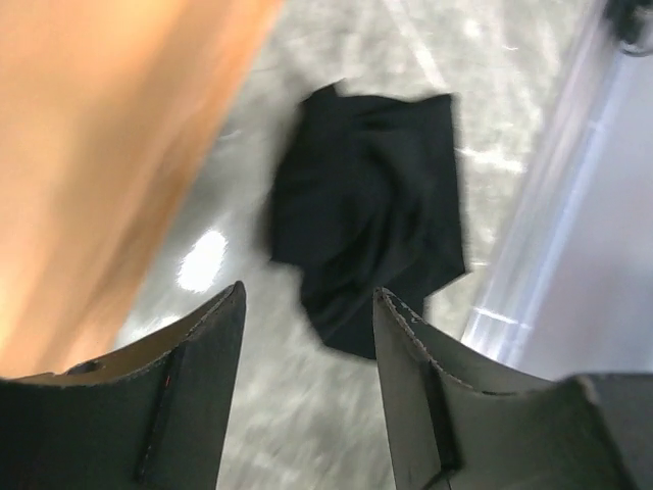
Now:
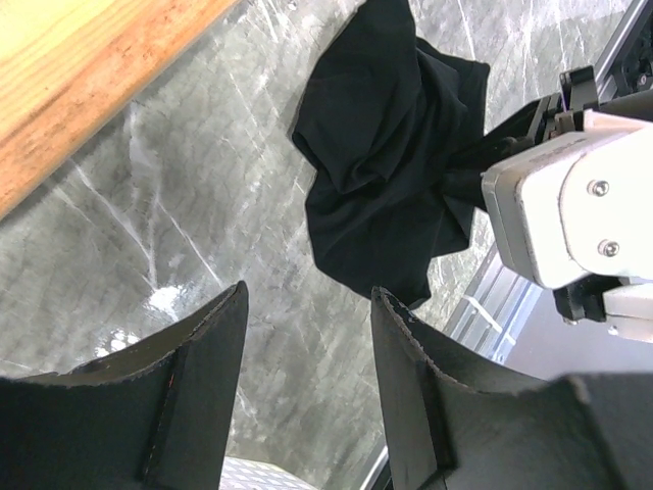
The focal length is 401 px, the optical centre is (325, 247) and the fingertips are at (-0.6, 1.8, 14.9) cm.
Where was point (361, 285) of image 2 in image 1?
[367, 351]
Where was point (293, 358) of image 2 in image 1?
[319, 424]
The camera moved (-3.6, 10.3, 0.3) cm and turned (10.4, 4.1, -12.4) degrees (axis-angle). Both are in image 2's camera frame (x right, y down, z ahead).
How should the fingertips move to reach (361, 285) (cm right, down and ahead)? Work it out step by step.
Match in image 1: (367, 351)
Lens distortion: small
Without the rotation = (367, 351) rotated by (-10.4, -4.1, 12.4) degrees = (307, 437)
Disparity in y = 437 − 285 = 152 px
Pixels from centre = 437 − 247 = 190 px
Depth = (focal length × move down − pixels from centre × move ahead) / disparity = (401 × 10.3 − 190 × 0.3) / 152 = (4130.3 − 57) / 152 = 4073.3 / 152 = 26.8 cm
Right of the camera = (x − centre x) × depth / focal length = (361 − 325) × 26.8 / 401 = 2.4 cm
Down from the camera = (y − centre y) × depth / focal length = (285 − 247) × 26.8 / 401 = 2.5 cm
From the fingertips = (right, down, depth) − fingertips = (2.4, 2.5, 26.8) − (-0.6, 1.8, 14.9) = (3.0, 0.7, 11.9) cm
Would the fingertips close on that exact spot? no
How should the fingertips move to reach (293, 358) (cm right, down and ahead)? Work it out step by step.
Match in image 1: (319, 424)
Lens distortion: small
Without the rotation = (319, 424) rotated by (-10.4, -4.1, 12.4) degrees = (237, 511)
Disparity in y = 511 − 358 = 153 px
Pixels from centre = 511 − 247 = 264 px
Depth = (focal length × move down − pixels from centre × move ahead) / disparity = (401 × 10.3 − 264 × 0.3) / 153 = (4130.3 − 79.2) / 153 = 4051.1 / 153 = 26.5 cm
Right of the camera = (x − centre x) × depth / focal length = (293 − 325) × 26.5 / 401 = -2.1 cm
Down from the camera = (y − centre y) × depth / focal length = (358 − 247) × 26.5 / 401 = 7.3 cm
From the fingertips = (right, down, depth) − fingertips = (-2.1, 7.3, 26.5) − (-0.6, 1.8, 14.9) = (-1.5, 5.5, 11.6) cm
Would the fingertips close on that exact spot? no
